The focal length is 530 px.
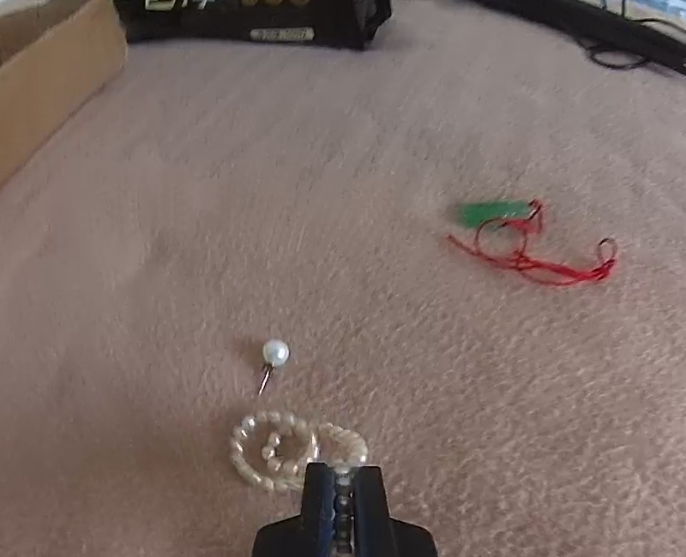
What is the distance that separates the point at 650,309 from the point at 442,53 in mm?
228

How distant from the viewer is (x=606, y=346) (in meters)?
0.166

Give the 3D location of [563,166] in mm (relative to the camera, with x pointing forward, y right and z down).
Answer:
(237, 106, -56)

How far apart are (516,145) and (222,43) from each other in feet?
0.781

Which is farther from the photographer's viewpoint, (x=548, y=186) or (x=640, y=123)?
(x=640, y=123)

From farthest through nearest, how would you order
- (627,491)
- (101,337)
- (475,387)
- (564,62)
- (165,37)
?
(165,37)
(564,62)
(101,337)
(475,387)
(627,491)

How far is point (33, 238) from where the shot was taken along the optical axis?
225 mm

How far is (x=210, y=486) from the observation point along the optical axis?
0.467ft

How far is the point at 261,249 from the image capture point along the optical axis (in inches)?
8.10

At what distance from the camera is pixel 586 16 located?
1.146 feet

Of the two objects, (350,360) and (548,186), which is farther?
(548,186)

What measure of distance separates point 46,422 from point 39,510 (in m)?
0.033

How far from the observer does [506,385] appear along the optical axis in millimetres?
160

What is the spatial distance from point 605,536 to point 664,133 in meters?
0.241

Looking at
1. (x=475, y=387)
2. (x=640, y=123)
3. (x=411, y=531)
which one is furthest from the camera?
(x=640, y=123)

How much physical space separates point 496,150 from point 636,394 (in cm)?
13.8

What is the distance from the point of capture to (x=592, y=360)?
0.164m

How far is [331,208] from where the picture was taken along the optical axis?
22.0 centimetres

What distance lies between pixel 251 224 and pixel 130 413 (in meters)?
0.093

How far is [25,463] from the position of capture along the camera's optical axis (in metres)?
0.148

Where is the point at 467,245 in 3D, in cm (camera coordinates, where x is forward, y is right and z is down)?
(20.1, 4.8, -1.3)

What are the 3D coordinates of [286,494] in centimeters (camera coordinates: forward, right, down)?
(14.1, -1.6, 6.1)

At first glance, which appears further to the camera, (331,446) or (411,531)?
(331,446)
